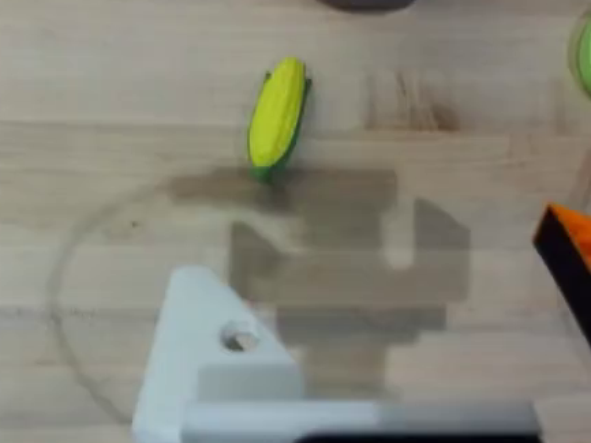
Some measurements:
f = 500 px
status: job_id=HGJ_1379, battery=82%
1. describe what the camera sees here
A toy corn cob lies on a light wooden surface, with a white gripper part and its shadow in the foreground and a few other objects cut off at the edges.
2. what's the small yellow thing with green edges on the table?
a toy ear of corn
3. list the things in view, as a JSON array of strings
["toy corn", "wooden surface", "white gripper part", "black and orange object", "green object at the right edge", "dark object at the top edge"]
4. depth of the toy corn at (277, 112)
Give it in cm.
34.8
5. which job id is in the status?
The job id is HGJ_1379.
